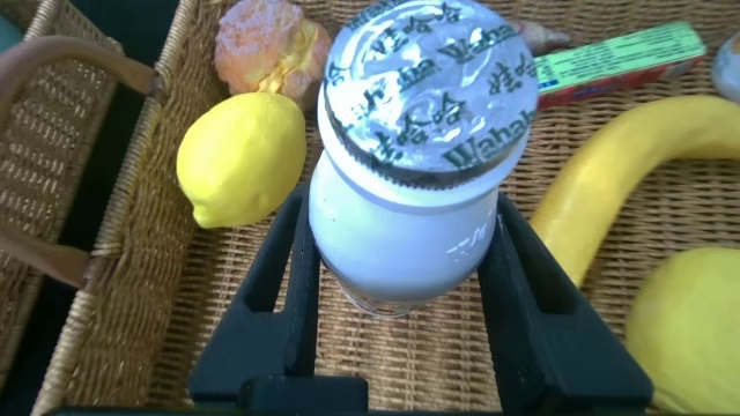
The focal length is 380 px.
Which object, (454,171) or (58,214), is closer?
(454,171)

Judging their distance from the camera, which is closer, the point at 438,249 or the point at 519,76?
the point at 519,76

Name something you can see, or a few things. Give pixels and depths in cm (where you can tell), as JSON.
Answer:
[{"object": "lemon", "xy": [241, 156], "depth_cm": 19.3}, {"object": "banana", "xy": [613, 172], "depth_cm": 19.4}, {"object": "bottle", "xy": [405, 220]}]

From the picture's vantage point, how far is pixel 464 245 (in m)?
0.10

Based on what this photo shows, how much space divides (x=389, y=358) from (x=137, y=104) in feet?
0.87

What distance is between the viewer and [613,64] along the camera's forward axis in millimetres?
230

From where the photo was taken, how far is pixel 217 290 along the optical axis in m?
0.23

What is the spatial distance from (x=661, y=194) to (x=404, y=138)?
0.23 m

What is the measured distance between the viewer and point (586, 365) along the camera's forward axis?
7.8cm

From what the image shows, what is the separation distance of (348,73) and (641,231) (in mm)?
222

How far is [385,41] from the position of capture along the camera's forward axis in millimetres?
68

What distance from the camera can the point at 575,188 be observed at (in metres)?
0.20

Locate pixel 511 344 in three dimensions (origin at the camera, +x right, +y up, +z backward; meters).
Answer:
(0.037, -0.034, -0.096)

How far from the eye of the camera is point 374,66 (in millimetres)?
67

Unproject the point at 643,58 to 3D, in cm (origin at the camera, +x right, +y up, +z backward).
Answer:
(17.0, 9.5, -22.9)

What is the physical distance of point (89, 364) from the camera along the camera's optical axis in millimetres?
172

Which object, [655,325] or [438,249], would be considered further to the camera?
[655,325]

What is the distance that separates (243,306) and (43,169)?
24.8 centimetres
